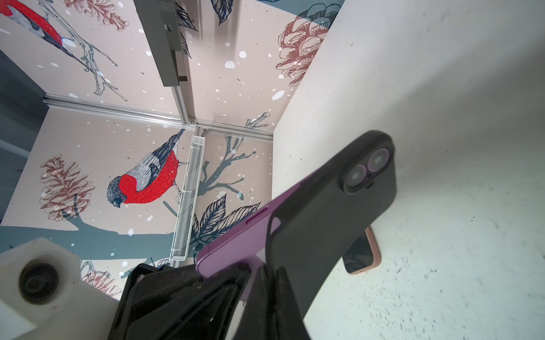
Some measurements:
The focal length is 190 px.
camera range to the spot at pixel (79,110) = 0.802m
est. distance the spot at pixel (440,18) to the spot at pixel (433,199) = 0.190m
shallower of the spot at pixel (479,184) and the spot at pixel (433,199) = the spot at pixel (479,184)
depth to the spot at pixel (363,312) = 0.277m
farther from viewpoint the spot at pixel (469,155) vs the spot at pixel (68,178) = the spot at pixel (68,178)
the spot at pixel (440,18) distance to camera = 0.215m
